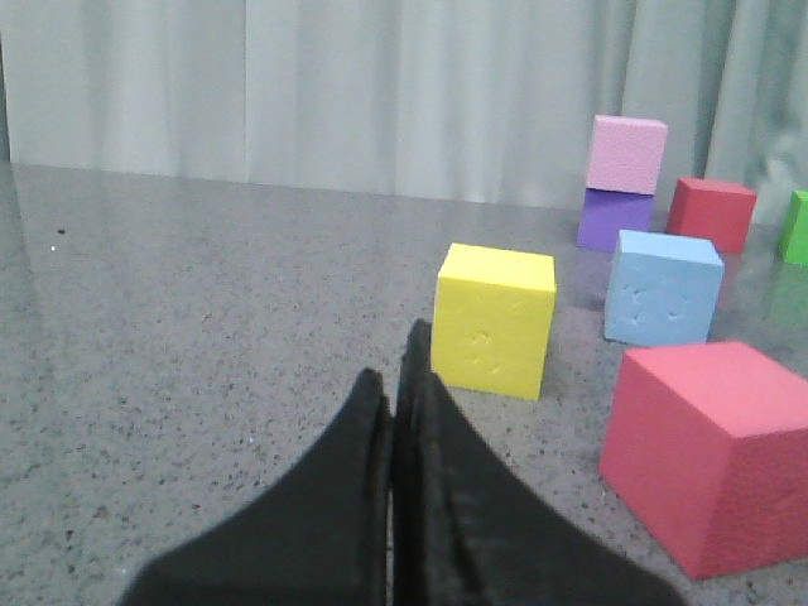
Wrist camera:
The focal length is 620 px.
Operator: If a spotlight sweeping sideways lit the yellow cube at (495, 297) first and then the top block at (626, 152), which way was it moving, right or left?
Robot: right
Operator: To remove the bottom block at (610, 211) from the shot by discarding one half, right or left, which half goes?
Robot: right
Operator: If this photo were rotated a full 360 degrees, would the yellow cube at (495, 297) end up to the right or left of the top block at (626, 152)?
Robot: left
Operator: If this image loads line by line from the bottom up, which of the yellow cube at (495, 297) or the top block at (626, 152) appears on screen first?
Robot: the yellow cube
